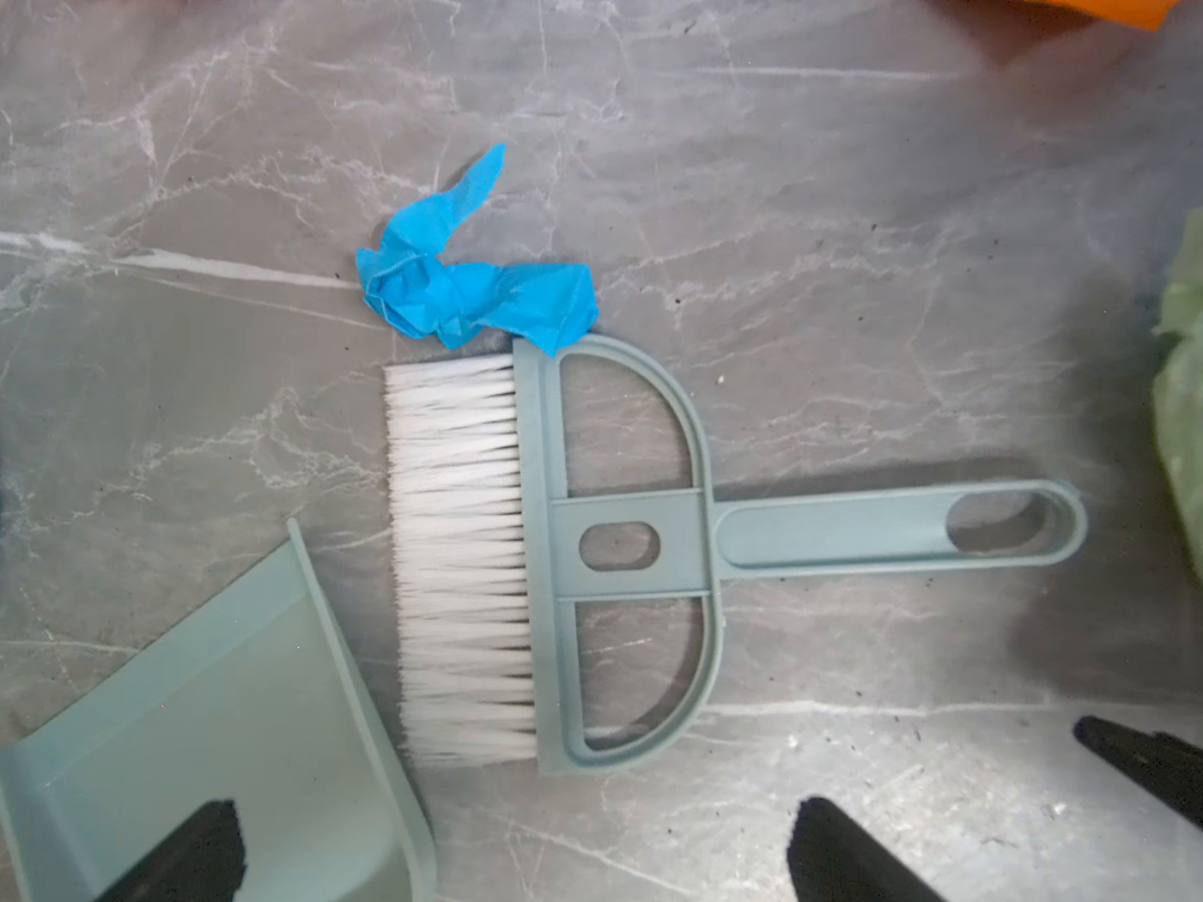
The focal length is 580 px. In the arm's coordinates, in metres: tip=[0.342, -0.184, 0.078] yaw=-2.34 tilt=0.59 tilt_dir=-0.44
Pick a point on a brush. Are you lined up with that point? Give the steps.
Brush: pixel (634, 542)
Going straight down, the gripper lands at: (562, 726)
Error right in the image: about 0.020 m
Error up in the image: about 0.046 m
Image right, in the arm's axes = (cos(yaw), sin(yaw)) = (cos(-2.34), sin(-2.34)) = (-0.696, -0.718)
Image up, in the arm's axes = (-sin(yaw), cos(yaw)) = (0.718, -0.696)
Move = error right * image right + error up * image up = 0.020 * (-0.696, -0.718) + 0.046 * (0.718, -0.696) = (0.019, -0.046) m
Target = tip + move = (0.342, -0.184) + (0.019, -0.046) = (0.361, -0.230) m
Length of the move = sqrt(0.019^2 + (-0.046)^2) = 0.050 m
Lined up (within 0.02 m)? 0.050 >= 0.02, so no
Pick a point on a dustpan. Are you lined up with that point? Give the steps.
Dustpan: pixel (247, 714)
Going straight down, the gripper lands at: (562, 726)
Error right in the image: about -0.097 m
Error up in the image: about -0.002 m
Image right, in the arm's axes = (cos(yaw), sin(yaw)) = (cos(-2.34), sin(-2.34)) = (-0.696, -0.718)
Image up, in the arm's axes = (-sin(yaw), cos(yaw)) = (0.718, -0.696)
Move = error right * image right + error up * image up = -0.097 * (-0.696, -0.718) + (-0.002) * (0.718, -0.696) = (0.066, 0.071) m
Target = tip + move = (0.342, -0.184) + (0.066, 0.071) = (0.408, -0.113) m
Length of the move = sqrt(0.066^2 + 0.071^2) = 0.097 m
Lined up (within 0.02 m)? 0.097 >= 0.02, so no
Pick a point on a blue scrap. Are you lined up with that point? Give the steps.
Blue scrap: pixel (470, 289)
Going straight down, the gripper lands at: (562, 726)
Error right in the image: about -0.024 m
Error up in the image: about 0.114 m
Image right, in the arm's axes = (cos(yaw), sin(yaw)) = (cos(-2.34), sin(-2.34)) = (-0.696, -0.718)
Image up, in the arm's axes = (-sin(yaw), cos(yaw)) = (0.718, -0.696)
Move = error right * image right + error up * image up = -0.024 * (-0.696, -0.718) + 0.114 * (0.718, -0.696) = (0.099, -0.062) m
Target = tip + move = (0.342, -0.184) + (0.099, -0.062) = (0.441, -0.246) m
Length of the move = sqrt(0.099^2 + (-0.062)^2) = 0.117 m
Lined up (within 0.02 m)? 0.117 >= 0.02, so no
